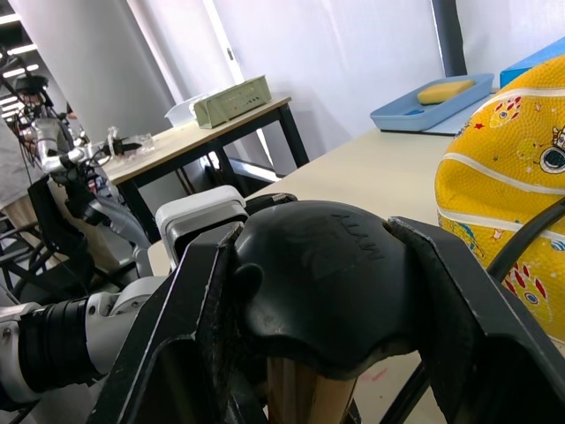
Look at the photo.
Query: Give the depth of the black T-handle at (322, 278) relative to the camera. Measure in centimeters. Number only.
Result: 6.8
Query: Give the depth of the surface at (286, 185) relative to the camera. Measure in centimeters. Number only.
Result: 67.6
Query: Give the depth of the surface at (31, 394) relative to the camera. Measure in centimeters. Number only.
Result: 25.0
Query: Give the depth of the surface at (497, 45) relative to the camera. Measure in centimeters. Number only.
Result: 79.3
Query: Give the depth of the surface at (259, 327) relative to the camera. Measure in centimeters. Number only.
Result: 6.6
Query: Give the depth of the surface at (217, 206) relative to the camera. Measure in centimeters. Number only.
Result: 18.1
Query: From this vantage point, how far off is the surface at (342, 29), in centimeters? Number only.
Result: 118.2
